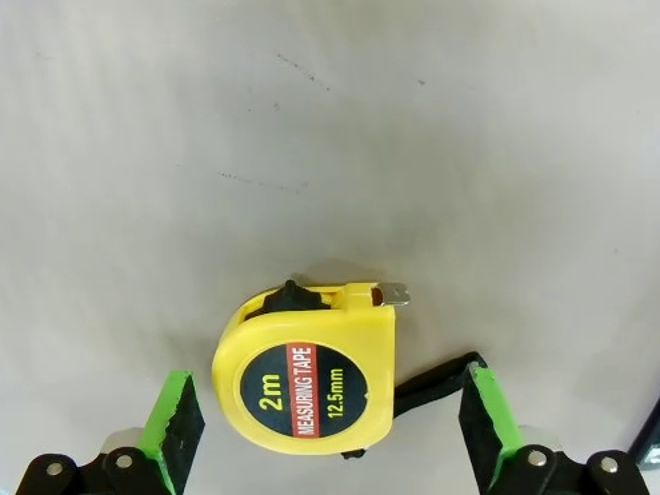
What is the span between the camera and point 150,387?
0.174 metres

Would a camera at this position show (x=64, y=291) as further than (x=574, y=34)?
Yes

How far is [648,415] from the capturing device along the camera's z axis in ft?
0.586

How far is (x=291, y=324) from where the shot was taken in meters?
0.134

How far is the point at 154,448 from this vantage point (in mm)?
97

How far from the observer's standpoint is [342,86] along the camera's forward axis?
127 millimetres

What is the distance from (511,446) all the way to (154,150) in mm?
124

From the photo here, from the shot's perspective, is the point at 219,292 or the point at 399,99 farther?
the point at 219,292

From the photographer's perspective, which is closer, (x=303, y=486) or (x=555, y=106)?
(x=555, y=106)

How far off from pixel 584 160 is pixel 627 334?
0.075 meters

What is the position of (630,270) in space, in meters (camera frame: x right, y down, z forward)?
(0.106, 0.009, 0.149)

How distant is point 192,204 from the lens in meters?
0.142

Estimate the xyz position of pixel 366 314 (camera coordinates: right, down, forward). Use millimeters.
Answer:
(10, 19, 135)

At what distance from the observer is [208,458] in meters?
0.190

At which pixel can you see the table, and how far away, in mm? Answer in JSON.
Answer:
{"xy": [300, 60], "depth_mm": 124}

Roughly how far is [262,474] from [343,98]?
156 millimetres

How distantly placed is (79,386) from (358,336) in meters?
0.122

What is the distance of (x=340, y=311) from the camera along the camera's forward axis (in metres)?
0.136

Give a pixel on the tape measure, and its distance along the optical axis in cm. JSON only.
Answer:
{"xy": [306, 378], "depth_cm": 14.1}
